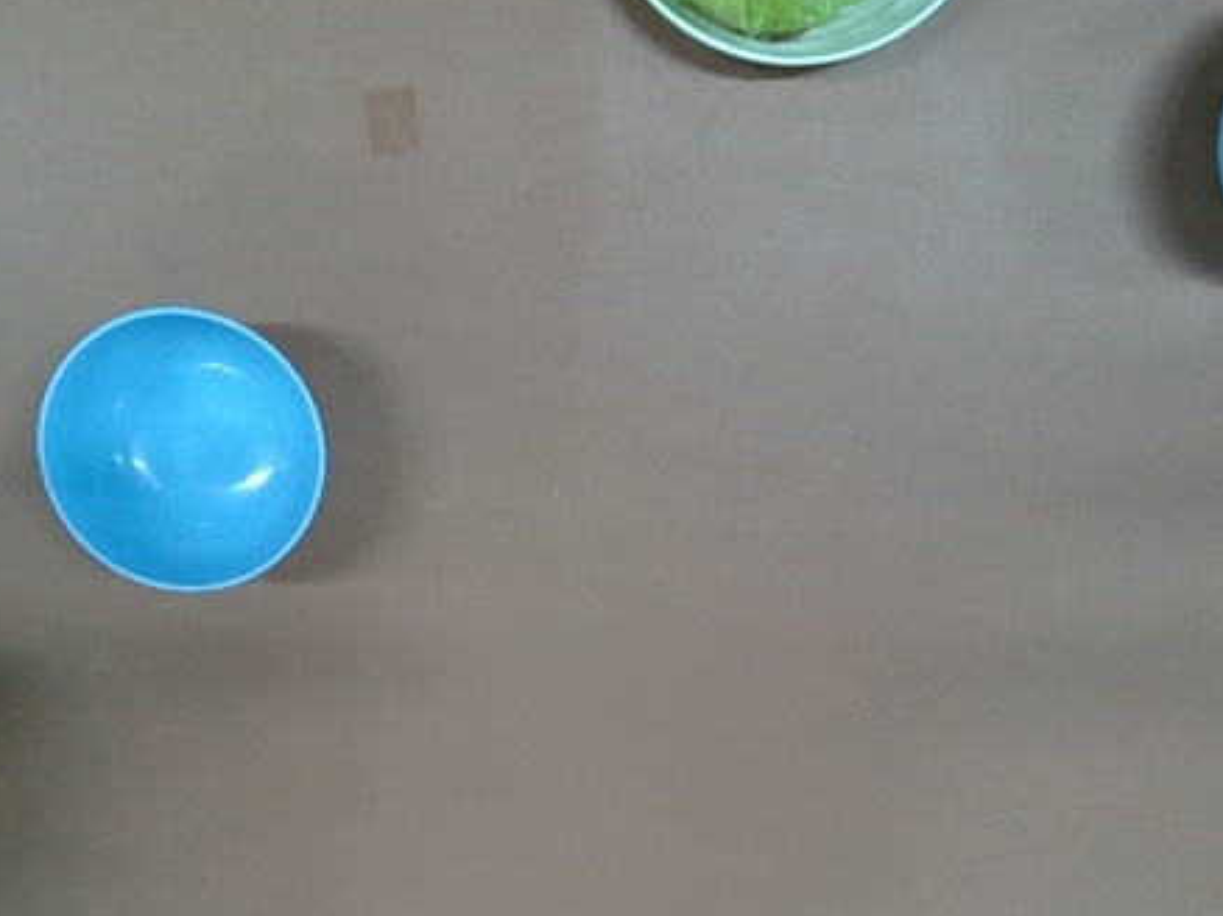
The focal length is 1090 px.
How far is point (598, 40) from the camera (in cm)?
52.1
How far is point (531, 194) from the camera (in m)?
0.537
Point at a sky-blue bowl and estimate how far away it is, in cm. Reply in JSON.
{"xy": [182, 451], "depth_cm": 55.2}
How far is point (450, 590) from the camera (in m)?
0.582
